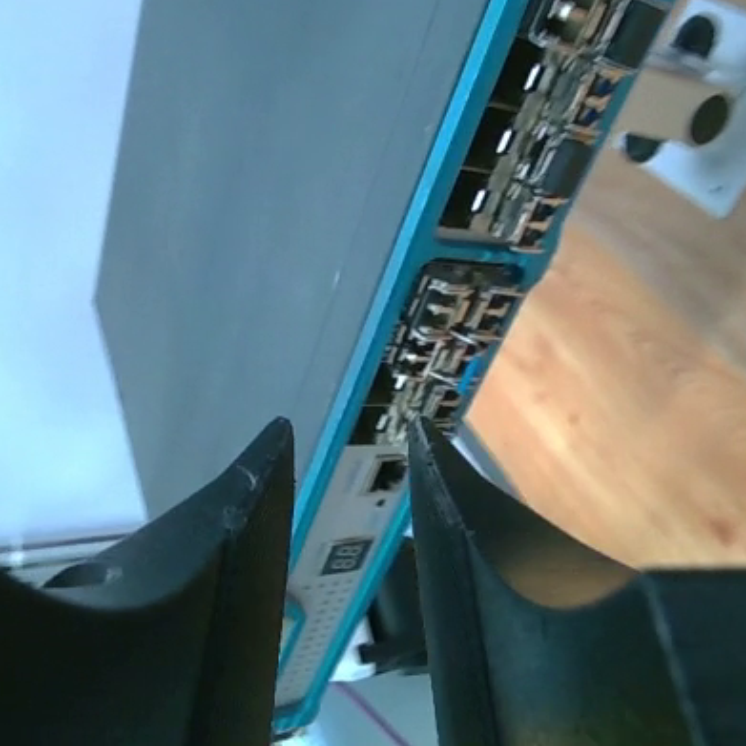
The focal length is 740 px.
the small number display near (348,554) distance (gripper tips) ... 9.7 centimetres
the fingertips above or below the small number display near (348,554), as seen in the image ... above
